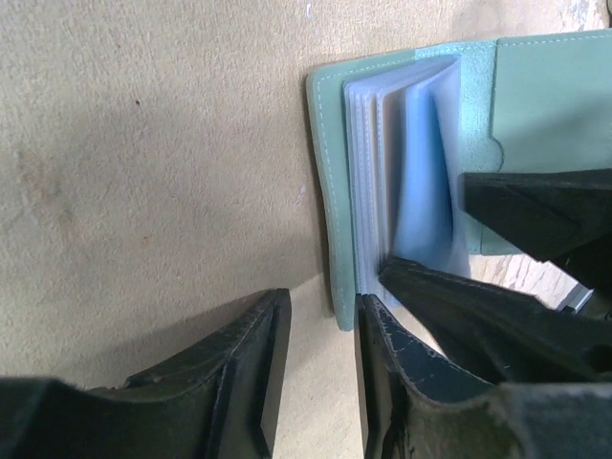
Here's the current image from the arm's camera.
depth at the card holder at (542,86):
170 mm
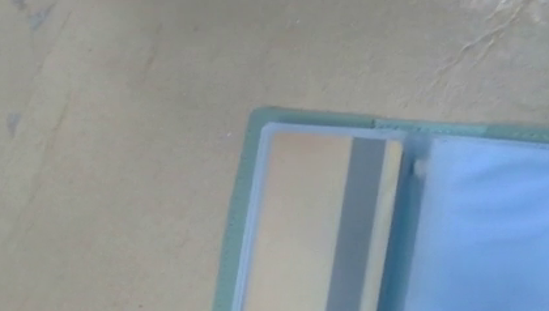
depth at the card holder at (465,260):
181 mm
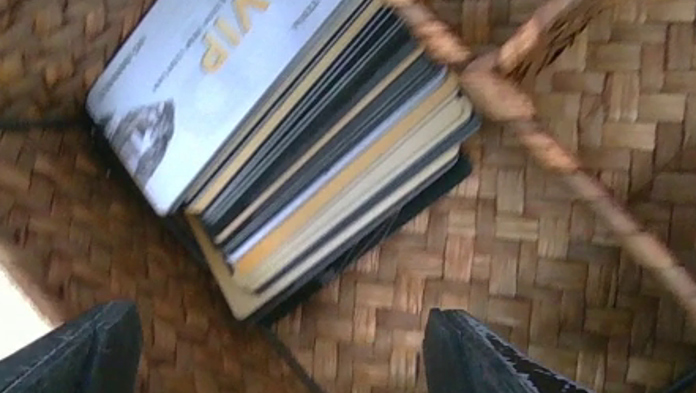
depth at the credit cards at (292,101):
197 mm
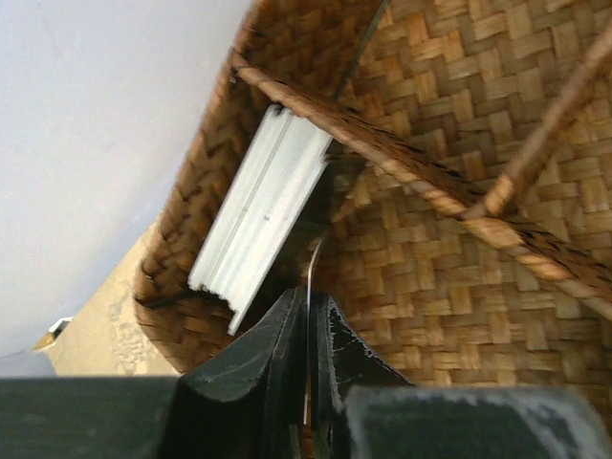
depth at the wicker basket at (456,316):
177 mm
